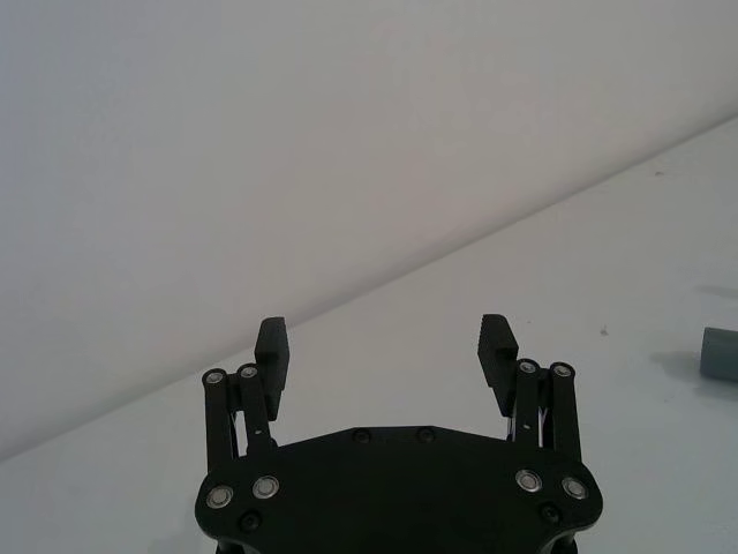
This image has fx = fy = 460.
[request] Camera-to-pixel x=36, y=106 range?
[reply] Roughly 27.8 cm.
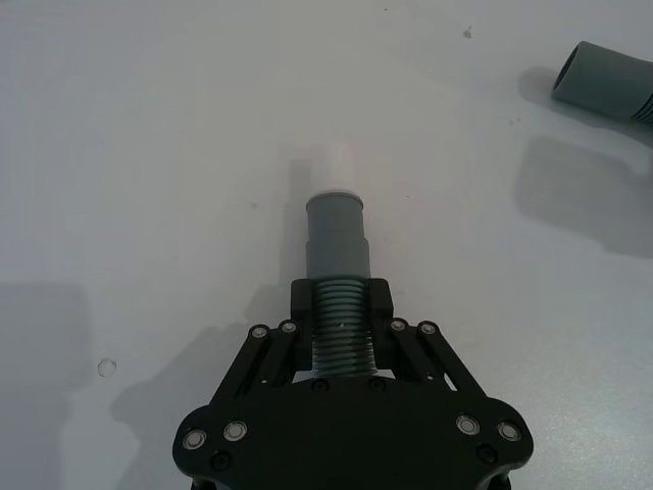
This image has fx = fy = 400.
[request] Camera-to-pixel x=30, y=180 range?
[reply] Roughly 18.5 cm.
